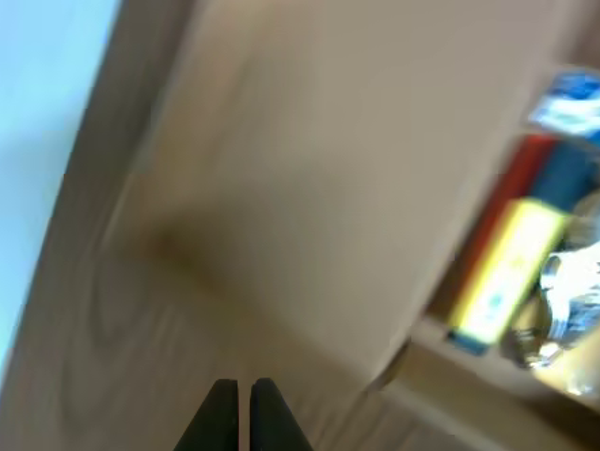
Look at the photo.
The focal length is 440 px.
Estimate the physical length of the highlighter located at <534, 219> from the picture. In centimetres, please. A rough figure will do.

Somewhere around 12 centimeters.

